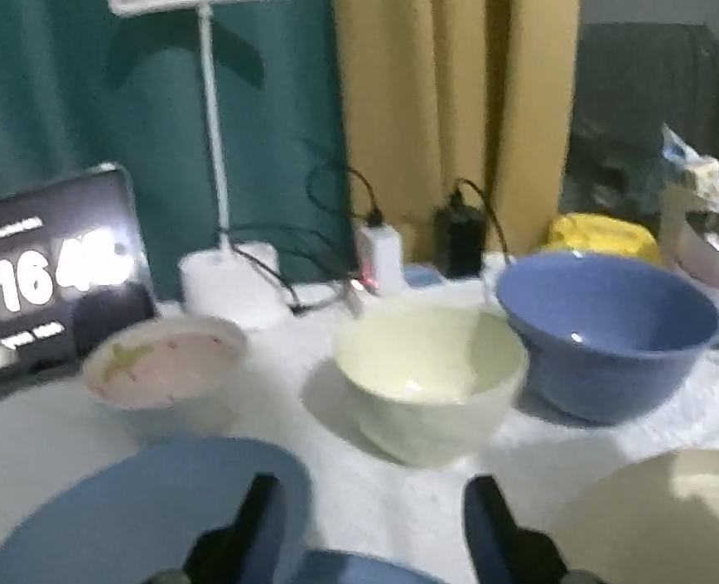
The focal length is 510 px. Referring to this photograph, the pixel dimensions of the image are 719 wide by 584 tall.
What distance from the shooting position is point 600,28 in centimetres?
73.1

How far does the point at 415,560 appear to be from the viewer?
0.236 m

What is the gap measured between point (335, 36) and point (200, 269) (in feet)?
0.885

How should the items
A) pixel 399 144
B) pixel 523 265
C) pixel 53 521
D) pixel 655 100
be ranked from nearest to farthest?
pixel 53 521, pixel 523 265, pixel 399 144, pixel 655 100

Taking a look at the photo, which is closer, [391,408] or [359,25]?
[391,408]

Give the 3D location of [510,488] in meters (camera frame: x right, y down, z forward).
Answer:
(0.091, 0.116, 0.279)

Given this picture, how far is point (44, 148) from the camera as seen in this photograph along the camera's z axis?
0.452 meters

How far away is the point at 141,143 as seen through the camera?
1.458 ft

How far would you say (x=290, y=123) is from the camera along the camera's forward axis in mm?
518

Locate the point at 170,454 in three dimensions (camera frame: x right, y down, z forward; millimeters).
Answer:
(-110, 91, 268)

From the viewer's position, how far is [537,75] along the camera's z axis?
0.459 meters

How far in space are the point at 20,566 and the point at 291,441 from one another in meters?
0.195

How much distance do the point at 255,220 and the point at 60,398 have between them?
26.3 centimetres

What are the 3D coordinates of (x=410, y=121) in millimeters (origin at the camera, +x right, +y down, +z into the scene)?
(48, -166, 472)

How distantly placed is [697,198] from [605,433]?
0.338 m

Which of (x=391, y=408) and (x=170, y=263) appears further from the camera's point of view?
(x=170, y=263)

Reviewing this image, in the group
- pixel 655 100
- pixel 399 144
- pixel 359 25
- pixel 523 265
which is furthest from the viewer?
pixel 655 100

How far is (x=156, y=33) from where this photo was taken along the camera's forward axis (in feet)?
1.279

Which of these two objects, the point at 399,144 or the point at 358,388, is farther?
the point at 399,144

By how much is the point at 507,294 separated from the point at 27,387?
424mm

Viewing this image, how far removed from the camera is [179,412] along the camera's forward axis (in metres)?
0.289

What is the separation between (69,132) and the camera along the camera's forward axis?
1.492ft

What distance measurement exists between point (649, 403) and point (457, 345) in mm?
142
